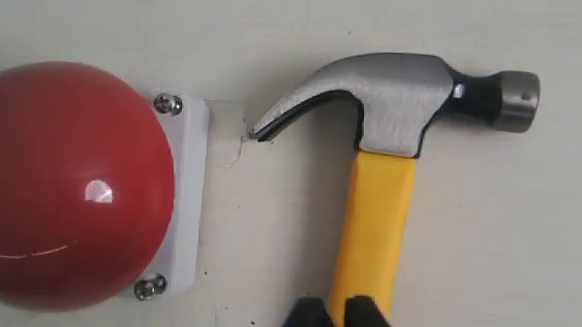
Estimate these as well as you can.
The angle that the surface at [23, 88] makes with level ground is 33°.
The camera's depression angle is 78°.
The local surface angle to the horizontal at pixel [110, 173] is 45°.
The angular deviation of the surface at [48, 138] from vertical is 64°.
